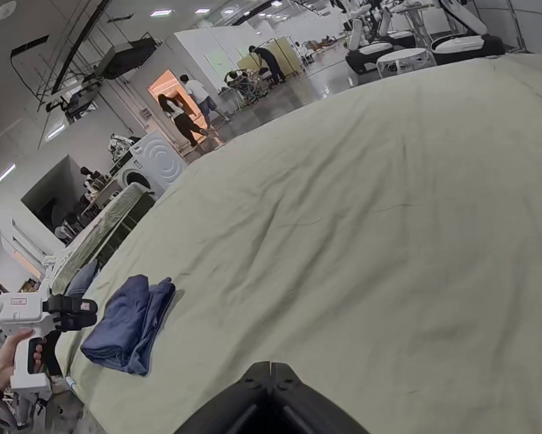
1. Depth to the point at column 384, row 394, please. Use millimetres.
approx. 136 mm
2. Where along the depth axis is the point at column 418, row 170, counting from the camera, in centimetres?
approx. 30.7 cm
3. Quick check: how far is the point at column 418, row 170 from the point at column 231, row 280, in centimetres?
approx. 30.2 cm
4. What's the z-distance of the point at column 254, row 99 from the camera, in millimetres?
approx. 6542 mm
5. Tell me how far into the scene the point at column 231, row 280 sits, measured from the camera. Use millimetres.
approx. 336 mm
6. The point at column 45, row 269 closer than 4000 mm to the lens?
yes
